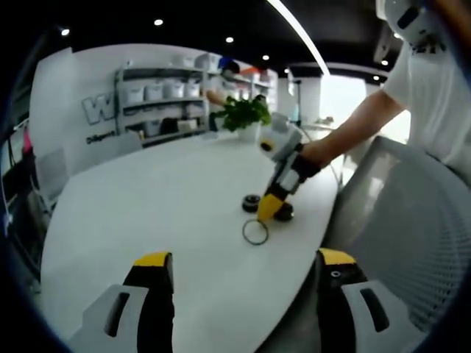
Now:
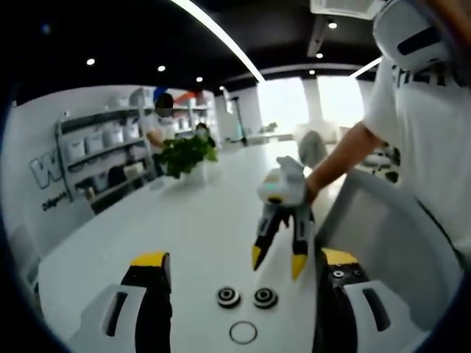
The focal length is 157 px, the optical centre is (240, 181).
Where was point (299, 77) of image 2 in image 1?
[363, 79]
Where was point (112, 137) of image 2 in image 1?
[172, 91]
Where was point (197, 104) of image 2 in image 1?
[260, 80]
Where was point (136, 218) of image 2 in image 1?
[185, 152]
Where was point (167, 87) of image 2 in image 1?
[232, 58]
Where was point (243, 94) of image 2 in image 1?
[306, 81]
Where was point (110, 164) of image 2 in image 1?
[164, 115]
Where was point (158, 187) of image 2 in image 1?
[209, 138]
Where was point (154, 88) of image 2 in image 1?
[220, 57]
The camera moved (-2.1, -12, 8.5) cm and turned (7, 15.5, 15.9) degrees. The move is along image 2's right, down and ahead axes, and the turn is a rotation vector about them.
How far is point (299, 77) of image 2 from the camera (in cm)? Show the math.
Same point in image 1: (363, 79)
Lens distortion: too large to triangulate
Depth by eye: about 405.9 cm
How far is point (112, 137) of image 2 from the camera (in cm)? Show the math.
Same point in image 1: (172, 91)
Lens distortion: too large to triangulate
Depth by eye: about 154.2 cm
